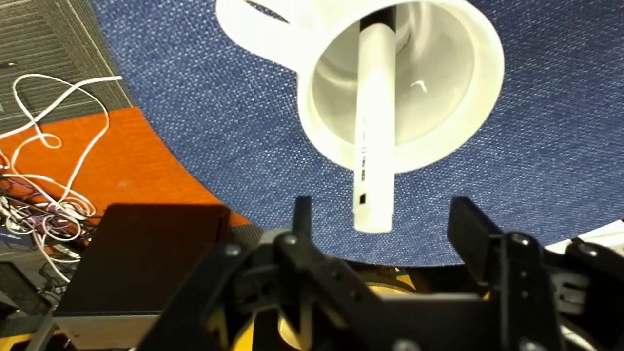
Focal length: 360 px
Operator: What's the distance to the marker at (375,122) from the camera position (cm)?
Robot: roughly 17 centimetres
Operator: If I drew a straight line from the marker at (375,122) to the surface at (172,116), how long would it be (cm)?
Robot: roughly 18 centimetres
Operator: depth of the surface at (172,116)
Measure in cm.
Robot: roughly 28 centimetres
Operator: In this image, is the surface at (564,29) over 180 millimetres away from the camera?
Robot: yes
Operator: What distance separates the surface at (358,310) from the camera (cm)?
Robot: roughly 8 centimetres
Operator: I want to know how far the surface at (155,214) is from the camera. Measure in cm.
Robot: roughly 132 centimetres
